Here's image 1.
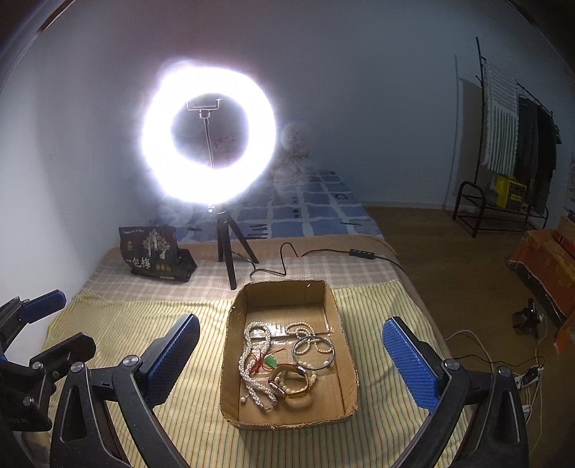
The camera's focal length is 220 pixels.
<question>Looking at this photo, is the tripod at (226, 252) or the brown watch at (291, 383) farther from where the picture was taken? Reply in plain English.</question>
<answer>Seen from the camera, of the tripod at (226, 252) and the brown watch at (291, 383) the further one is the tripod.</answer>
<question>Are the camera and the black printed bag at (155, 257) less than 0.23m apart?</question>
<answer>No.</answer>
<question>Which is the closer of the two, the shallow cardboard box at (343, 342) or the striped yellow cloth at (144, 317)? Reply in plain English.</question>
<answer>Between the shallow cardboard box at (343, 342) and the striped yellow cloth at (144, 317), the one more in the foreground is the shallow cardboard box.</answer>
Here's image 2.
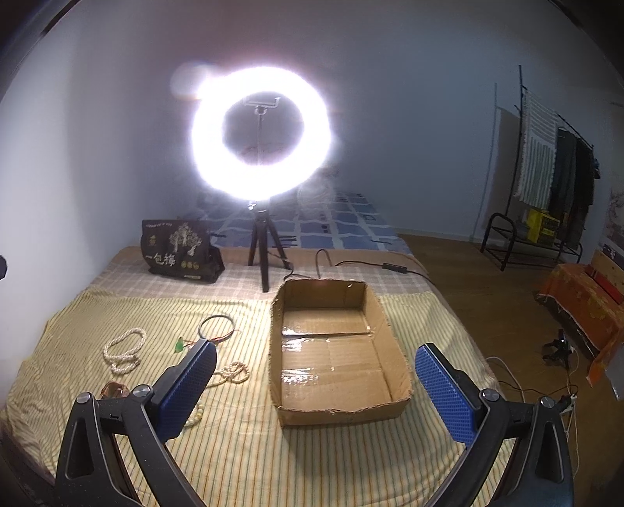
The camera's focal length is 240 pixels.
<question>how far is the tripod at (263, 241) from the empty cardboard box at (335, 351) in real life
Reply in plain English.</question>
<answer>Straight-line distance, the empty cardboard box at (335, 351) to the tripod at (263, 241): 0.289m.</answer>
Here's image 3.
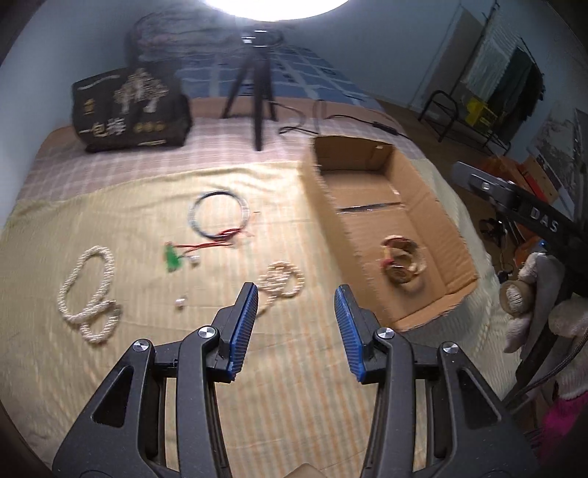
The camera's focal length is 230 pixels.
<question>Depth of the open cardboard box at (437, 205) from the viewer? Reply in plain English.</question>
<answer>In camera coordinates, the open cardboard box at (437, 205) has a depth of 0.282m.</answer>
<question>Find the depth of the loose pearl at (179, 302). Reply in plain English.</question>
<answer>Seen from the camera, the loose pearl at (179, 302) lies at a depth of 0.199m.</answer>
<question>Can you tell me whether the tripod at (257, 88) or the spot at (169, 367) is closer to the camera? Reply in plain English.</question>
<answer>Looking at the tripod at (257, 88) and the spot at (169, 367), what sits nearer the lens is the spot at (169, 367).</answer>
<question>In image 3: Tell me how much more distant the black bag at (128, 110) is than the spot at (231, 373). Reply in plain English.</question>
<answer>Subtracting the depth of the spot at (231, 373) from that of the black bag at (128, 110) gives 0.185m.</answer>
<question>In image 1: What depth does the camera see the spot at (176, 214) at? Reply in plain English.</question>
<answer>Measured from the camera, the spot at (176, 214) is 0.987m away.</answer>
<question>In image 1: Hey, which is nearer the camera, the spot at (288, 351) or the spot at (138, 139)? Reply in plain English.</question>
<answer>The spot at (288, 351) and the spot at (138, 139) differ in depth, and the closer of them is the spot at (288, 351).</answer>
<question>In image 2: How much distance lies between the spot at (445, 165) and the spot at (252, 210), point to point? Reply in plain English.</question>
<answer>The distance separating the spot at (445, 165) and the spot at (252, 210) is roughly 1.775m.</answer>
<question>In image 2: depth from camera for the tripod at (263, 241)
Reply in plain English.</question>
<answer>Looking through the camera, the tripod at (263, 241) is about 0.527m away.</answer>
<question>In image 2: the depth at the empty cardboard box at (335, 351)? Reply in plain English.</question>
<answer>The photo places the empty cardboard box at (335, 351) at a depth of 0.380m.</answer>
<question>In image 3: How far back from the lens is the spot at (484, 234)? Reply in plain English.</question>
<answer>The scene depth at the spot at (484, 234) is 0.934m.</answer>
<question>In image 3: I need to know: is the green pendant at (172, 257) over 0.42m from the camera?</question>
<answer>No.</answer>
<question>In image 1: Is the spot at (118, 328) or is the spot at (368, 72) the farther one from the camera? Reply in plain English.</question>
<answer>Between the spot at (368, 72) and the spot at (118, 328), the one that lies farther from the camera is the spot at (368, 72).</answer>
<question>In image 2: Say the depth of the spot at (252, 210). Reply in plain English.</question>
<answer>The distance between the lens and the spot at (252, 210) is 0.508m.</answer>
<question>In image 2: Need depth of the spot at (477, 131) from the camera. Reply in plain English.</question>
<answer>The z-distance from the camera to the spot at (477, 131) is 1.407m.</answer>
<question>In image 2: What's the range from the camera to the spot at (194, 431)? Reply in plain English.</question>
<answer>The camera is separated from the spot at (194, 431) by 0.235m.</answer>
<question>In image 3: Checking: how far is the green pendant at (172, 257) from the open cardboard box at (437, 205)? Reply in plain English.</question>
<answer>From the green pendant at (172, 257) to the open cardboard box at (437, 205) it is 0.355m.</answer>
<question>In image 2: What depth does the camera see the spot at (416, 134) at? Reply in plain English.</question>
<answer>The depth of the spot at (416, 134) is 1.490m.</answer>
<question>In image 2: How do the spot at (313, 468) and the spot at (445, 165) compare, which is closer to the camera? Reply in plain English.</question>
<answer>The spot at (313, 468) and the spot at (445, 165) differ in depth, and the closer of them is the spot at (313, 468).</answer>
